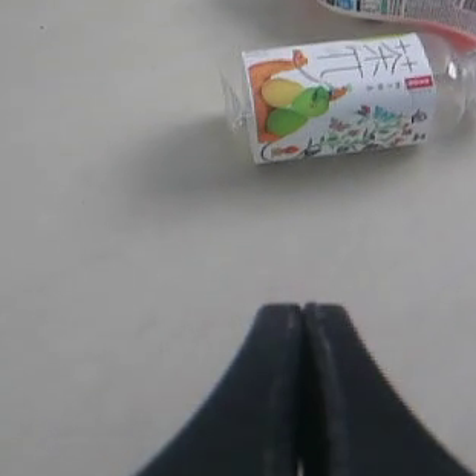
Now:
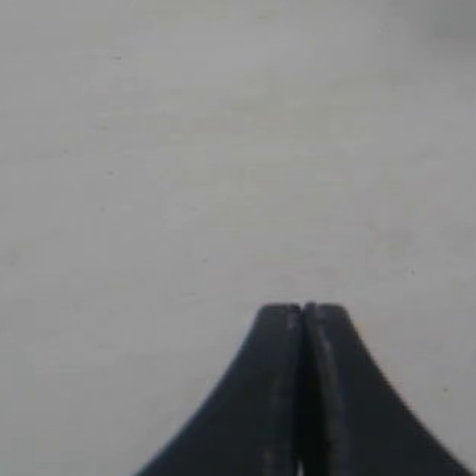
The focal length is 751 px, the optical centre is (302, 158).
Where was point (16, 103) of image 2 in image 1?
out of view
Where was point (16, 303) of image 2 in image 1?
out of view
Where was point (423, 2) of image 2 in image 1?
[115, 169]
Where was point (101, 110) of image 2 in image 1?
out of view
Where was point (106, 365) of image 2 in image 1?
out of view
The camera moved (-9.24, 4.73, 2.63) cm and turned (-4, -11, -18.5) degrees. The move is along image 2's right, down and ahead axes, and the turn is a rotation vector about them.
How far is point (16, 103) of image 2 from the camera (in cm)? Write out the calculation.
In image 1: out of view, so can't triangulate
Depth by eye ≈ 41.0 cm
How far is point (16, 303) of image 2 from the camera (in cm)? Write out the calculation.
In image 1: out of view, so can't triangulate
Depth by eye ≈ 35.0 cm
